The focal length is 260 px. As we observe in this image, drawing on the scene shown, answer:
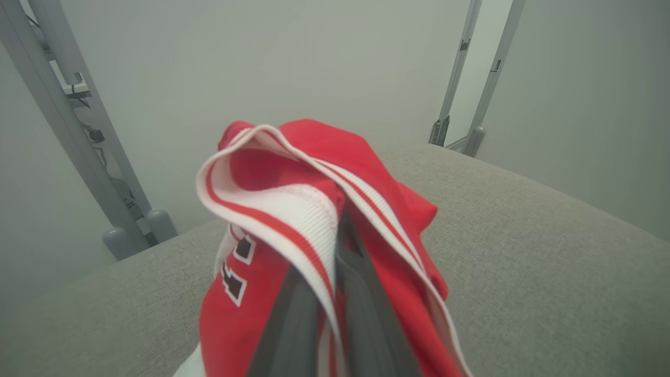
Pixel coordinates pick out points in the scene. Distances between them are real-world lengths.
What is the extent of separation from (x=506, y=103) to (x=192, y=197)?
0.94 meters

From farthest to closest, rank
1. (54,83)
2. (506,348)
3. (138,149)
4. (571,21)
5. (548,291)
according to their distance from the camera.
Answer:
(571,21), (138,149), (54,83), (548,291), (506,348)

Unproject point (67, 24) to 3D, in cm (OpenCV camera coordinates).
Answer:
(-35.4, -22.7, 30.9)

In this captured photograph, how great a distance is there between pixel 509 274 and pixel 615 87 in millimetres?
710

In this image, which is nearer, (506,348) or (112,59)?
(506,348)

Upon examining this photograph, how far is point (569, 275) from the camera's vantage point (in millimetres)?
278

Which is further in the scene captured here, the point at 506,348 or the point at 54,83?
the point at 54,83

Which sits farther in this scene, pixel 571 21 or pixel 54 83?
pixel 571 21

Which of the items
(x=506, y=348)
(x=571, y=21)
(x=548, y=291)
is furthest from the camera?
(x=571, y=21)

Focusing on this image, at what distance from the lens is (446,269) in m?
0.27

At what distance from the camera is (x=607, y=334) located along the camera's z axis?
0.22 m

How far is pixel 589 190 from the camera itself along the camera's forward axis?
2.390ft

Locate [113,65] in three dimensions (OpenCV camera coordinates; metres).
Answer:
(-0.329, -0.196, 0.363)

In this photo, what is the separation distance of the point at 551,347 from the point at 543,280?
0.08 m

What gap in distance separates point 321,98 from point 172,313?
1.836 ft

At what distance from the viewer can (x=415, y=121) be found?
3.037 feet

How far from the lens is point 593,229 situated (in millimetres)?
352

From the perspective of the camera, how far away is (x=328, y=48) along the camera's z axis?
0.58m

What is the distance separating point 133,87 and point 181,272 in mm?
338

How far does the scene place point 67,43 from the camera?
0.32 meters

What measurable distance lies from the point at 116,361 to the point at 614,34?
105.2 centimetres

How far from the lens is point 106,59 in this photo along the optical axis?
1.162ft

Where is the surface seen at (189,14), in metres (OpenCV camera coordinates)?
(-0.232, -0.290, 0.392)
